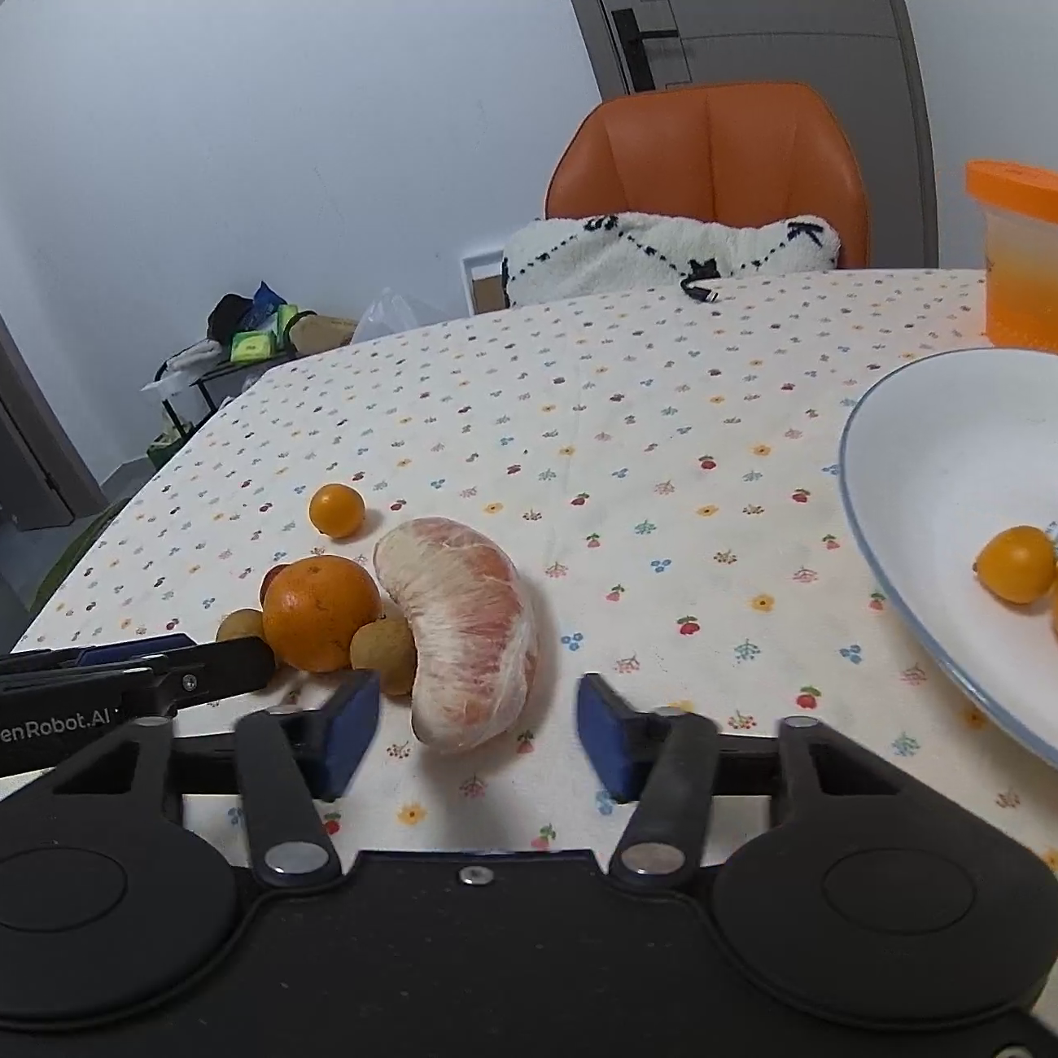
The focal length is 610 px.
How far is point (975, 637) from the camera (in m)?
0.13
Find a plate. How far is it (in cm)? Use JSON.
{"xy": [963, 446], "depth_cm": 17.9}
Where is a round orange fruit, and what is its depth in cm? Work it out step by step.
Location: (321, 601)
Endpoints: (284, 661), (349, 560)
Span in pixels = √((349 − 284)² + (661 − 560)²) = 120 px
Real span ≈ 4.2 cm
Distance from the camera = focal length × real span ÷ span in pixels = 610 × 4.2 ÷ 120 = 21.4 cm
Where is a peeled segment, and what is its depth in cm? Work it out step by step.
Location: (465, 604)
Endpoints: (415, 640), (533, 612)
Span in pixels = √((533 − 415)² + (640 − 612)²) = 121 px
Real span ≈ 3.8 cm
Distance from the camera = focal length × real span ÷ span in pixels = 610 × 3.8 ÷ 121 = 19.2 cm
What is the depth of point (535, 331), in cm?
41.7
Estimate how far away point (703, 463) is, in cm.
24.3
